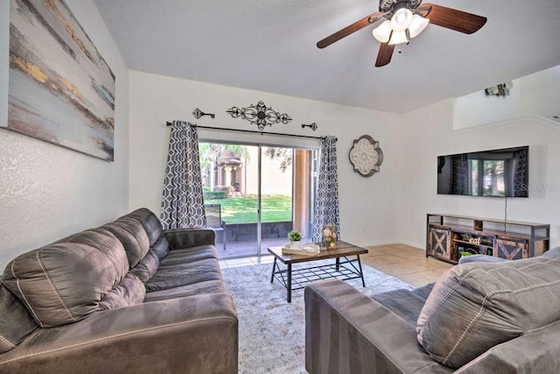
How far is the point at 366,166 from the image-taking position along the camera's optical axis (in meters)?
4.75

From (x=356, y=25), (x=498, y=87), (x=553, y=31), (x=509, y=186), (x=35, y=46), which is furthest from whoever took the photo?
(x=498, y=87)

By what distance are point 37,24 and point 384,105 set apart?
183 inches

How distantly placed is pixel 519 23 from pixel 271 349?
3.47 meters

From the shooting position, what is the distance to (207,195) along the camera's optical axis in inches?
152

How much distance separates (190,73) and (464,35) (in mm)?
3170

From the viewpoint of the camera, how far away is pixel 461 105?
4.08m

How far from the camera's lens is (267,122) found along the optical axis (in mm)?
4000

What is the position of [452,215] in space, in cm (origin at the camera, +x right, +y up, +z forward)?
(275, -46, 385)

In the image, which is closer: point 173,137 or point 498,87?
point 173,137

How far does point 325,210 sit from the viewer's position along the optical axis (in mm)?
4234

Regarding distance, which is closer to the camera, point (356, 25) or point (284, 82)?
point (356, 25)

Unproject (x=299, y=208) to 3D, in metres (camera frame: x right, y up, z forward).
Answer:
(0.38, -0.42, 4.61)

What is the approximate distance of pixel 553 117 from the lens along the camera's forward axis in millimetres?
3545

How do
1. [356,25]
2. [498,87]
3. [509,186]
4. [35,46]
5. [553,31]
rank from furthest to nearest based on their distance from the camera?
[498,87], [509,186], [553,31], [356,25], [35,46]

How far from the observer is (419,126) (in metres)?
4.70

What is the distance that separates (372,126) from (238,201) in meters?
3.03

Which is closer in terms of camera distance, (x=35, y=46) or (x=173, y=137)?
(x=35, y=46)

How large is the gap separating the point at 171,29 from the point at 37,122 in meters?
1.67

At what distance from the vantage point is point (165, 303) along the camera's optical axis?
111cm

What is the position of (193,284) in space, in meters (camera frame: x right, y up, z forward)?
(-0.63, -0.71, 1.78)

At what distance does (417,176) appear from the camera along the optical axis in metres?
4.71

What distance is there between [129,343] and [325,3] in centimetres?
253
